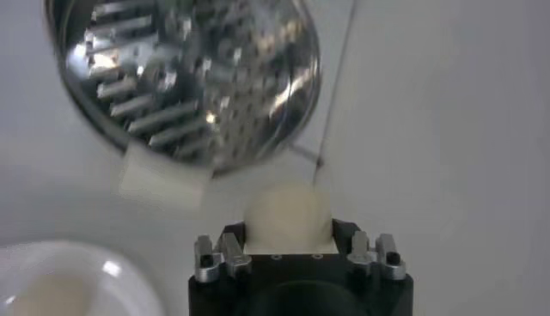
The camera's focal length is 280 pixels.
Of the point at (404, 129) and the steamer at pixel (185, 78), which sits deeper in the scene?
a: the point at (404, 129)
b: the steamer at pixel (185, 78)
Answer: a
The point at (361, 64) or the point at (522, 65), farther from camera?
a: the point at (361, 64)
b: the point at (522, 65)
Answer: a
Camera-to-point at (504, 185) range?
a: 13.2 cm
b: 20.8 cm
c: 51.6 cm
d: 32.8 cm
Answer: d
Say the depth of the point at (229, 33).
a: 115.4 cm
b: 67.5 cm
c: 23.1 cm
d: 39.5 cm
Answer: d
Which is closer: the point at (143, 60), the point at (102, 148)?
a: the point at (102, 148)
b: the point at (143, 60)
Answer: b
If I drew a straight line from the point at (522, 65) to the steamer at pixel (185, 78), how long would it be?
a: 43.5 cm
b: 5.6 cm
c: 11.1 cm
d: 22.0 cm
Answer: a
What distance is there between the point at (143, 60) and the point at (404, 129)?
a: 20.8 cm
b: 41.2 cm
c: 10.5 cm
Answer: b
